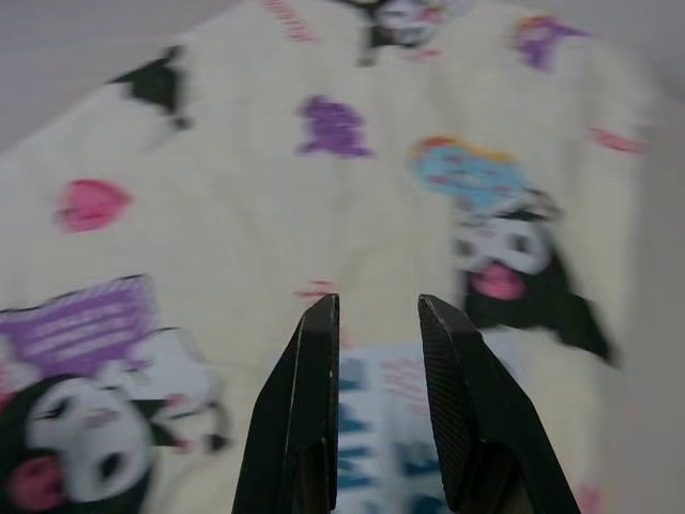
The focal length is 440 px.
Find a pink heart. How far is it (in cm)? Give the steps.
Pixel: (93, 203)
Edge pixels: (63, 197), (118, 218)
Span in pixels = √((118 − 63)² + (218 − 197)²) = 59 px
Actual span ≈ 6.0 cm
Depth = focal length × actual span / span in pixels = 440 × 6.0 / 59 = 44.7 cm
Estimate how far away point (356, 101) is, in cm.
56.1
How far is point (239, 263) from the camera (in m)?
0.417
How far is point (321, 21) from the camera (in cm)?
66.0
